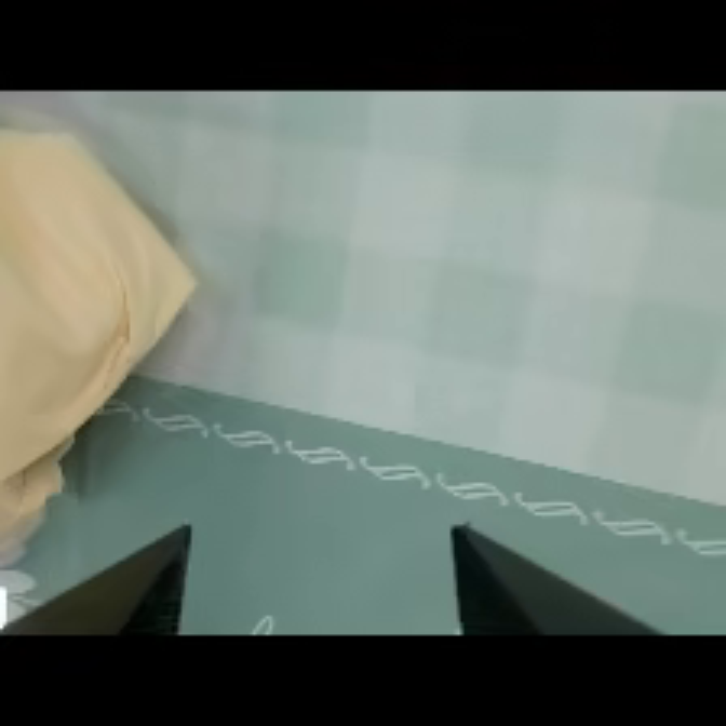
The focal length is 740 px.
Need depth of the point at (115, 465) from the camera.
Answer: Roughly 37.4 cm
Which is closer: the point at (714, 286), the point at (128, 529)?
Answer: The point at (714, 286)
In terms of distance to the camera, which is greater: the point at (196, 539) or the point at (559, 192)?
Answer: The point at (196, 539)
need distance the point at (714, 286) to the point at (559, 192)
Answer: Roughly 7.6 cm
